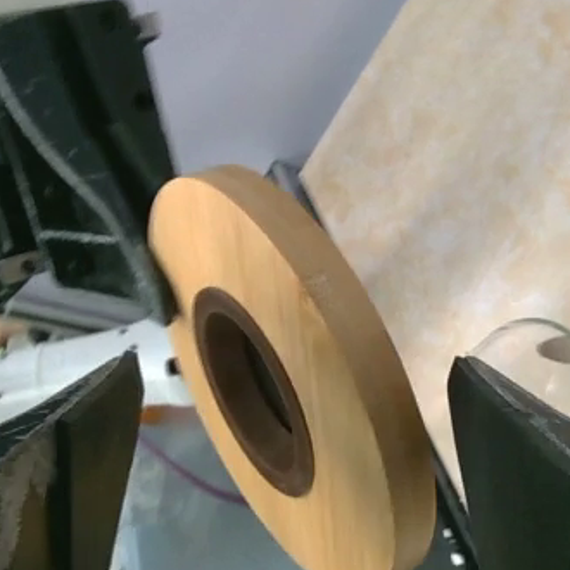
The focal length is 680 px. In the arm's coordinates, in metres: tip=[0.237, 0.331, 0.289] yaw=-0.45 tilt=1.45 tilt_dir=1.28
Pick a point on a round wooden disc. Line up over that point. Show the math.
Round wooden disc: at (284, 348)
Where the gripper would land: (295, 372)
Gap right in the picture: about -0.002 m
Gap up in the picture: about 0.006 m
Picture right, in the arm's axes = (cos(yaw), sin(yaw)) = (cos(-0.45), sin(-0.45)) = (0.900, -0.435)
Picture up, in the arm's axes = (-sin(yaw), cos(yaw)) = (0.435, 0.900)
Move = gap right * picture right + gap up * picture up = -0.002 * (0.900, -0.435) + 0.006 * (0.435, 0.900) = (0.001, 0.006) m
New position = tip + move = (0.237, 0.331) + (0.001, 0.006) = (0.238, 0.337) m
Distance to move = sqrt(0.001^2 + 0.006^2) = 0.006 m
Lined up to begin with (within 0.02 m)? 0.006 < 0.02, so yes
